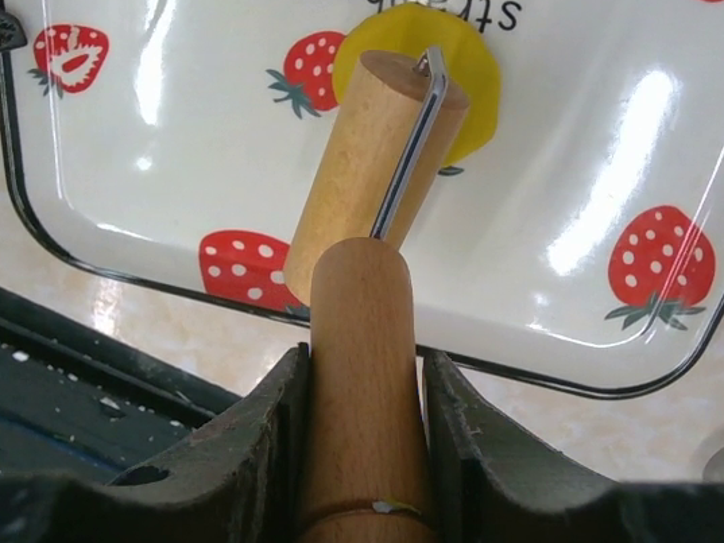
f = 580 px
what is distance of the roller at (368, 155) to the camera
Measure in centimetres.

18.8cm

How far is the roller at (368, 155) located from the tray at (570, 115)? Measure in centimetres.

11.0cm

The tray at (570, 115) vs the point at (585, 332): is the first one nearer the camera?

Yes

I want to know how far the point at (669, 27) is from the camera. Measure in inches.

8.9in

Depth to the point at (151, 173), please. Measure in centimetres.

30.2cm

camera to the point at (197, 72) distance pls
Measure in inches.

10.8in

